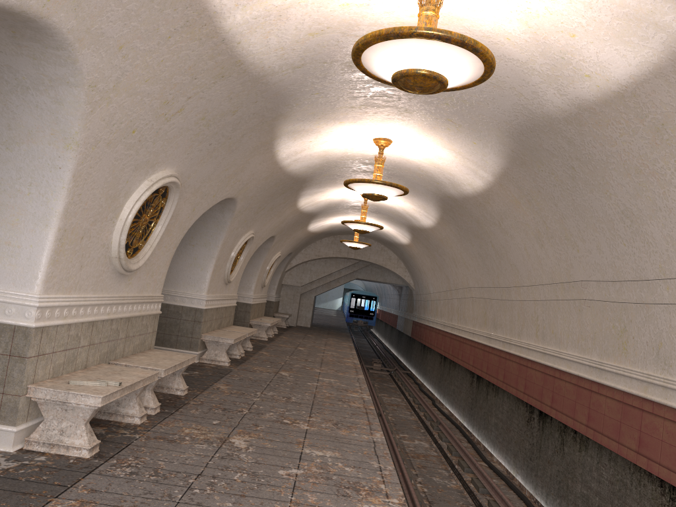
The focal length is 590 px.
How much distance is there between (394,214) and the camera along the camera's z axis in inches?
617

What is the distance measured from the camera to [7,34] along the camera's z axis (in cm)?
355

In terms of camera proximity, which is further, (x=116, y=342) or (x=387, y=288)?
(x=387, y=288)

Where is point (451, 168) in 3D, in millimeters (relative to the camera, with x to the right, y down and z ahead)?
(1793, -1344, 9272)

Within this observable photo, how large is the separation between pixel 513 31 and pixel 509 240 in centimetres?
526

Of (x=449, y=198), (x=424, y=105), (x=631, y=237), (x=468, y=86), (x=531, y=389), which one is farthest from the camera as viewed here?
(x=449, y=198)

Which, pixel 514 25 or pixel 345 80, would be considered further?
pixel 345 80

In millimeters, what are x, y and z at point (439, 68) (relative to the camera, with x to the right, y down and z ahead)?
(680, -1235, 3905)

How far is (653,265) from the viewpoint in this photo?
5.70m

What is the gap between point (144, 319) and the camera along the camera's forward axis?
24.1 feet

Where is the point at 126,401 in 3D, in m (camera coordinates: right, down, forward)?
(-2.15, 1.50, 5.94)

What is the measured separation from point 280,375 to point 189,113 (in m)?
5.97

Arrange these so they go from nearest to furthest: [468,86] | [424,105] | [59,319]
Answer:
[468,86] → [59,319] → [424,105]

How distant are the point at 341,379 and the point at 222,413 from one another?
4.39 m

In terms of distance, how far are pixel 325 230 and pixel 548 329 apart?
12735 mm

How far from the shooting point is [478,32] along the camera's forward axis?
5044mm

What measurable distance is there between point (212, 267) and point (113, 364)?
4.42 metres

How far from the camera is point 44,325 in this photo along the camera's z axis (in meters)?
4.78

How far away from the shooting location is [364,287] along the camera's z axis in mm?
59588

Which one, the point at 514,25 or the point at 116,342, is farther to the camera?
the point at 116,342

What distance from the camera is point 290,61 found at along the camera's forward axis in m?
5.68

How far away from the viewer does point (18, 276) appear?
15.3 ft

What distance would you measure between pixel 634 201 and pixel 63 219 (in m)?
5.14
